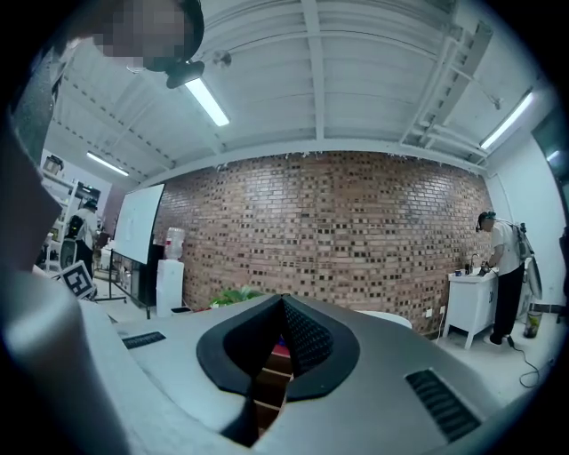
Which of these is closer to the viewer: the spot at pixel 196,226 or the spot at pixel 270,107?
It looks like the spot at pixel 270,107 is nearer.
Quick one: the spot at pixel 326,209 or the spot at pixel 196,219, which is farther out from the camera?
It would be the spot at pixel 196,219.
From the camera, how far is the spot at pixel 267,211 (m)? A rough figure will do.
Close to 1.9 m.
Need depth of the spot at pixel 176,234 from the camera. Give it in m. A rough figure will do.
I'd estimate 1.9 m.
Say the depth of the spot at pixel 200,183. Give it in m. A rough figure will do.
Close to 2.4 m.
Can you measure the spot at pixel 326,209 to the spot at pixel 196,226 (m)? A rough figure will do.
Close to 2.2 m.
